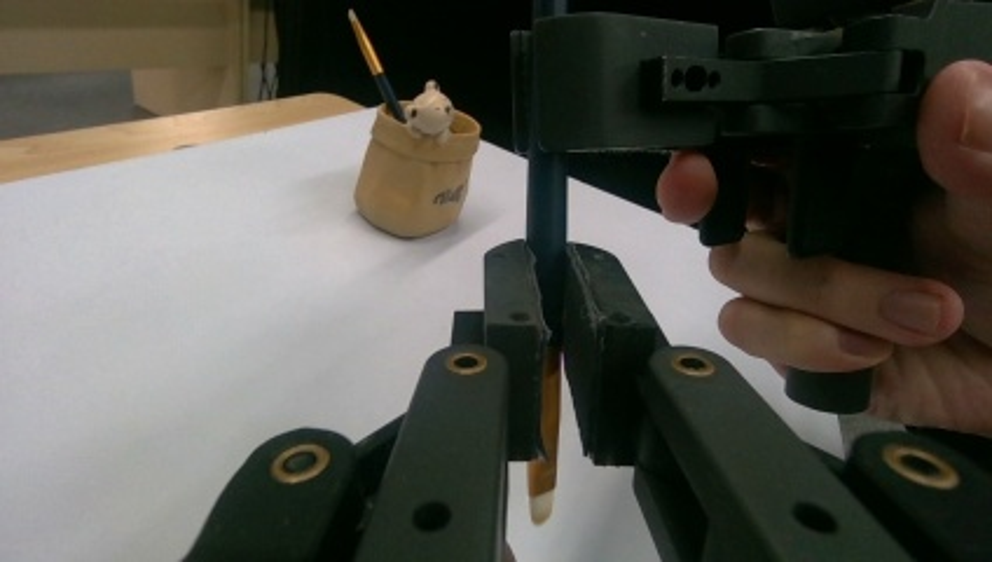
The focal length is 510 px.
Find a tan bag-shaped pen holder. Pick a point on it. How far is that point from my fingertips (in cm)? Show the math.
Where the fingertips would meet: pixel (540, 289), depth ~ 11.2 cm
Tan bag-shaped pen holder: pixel (410, 190), depth ~ 34.3 cm
Ahead = object depth - fingertip depth = 34.3 - 11.2 = 23.1 cm
Right of the fingertips ~ -6.7 cm
Down from the fingertips ~ -6.3 cm
Straight-line distance = sqrt(ahead**2 + right**2 + down**2) = sqrt(23.1**2 + (-6.7)**2 + (-6.3)**2) = 24.9 cm
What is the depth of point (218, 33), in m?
1.603
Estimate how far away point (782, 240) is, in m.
0.160
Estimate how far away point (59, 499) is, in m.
0.170
